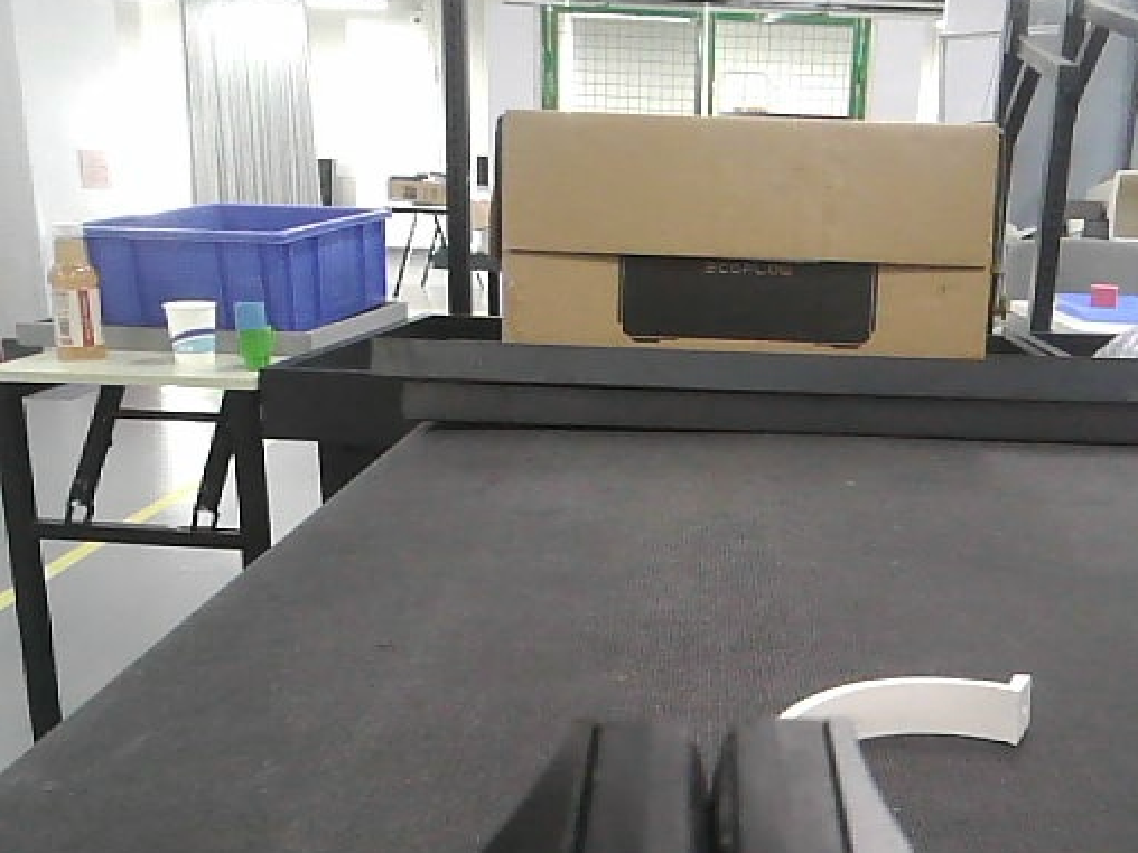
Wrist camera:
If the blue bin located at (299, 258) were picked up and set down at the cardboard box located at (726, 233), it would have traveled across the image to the right.
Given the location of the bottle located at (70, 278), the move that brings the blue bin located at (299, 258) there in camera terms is 27.0cm left, 5.4cm down and 12.8cm back.
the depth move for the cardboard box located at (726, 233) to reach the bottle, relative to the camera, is farther
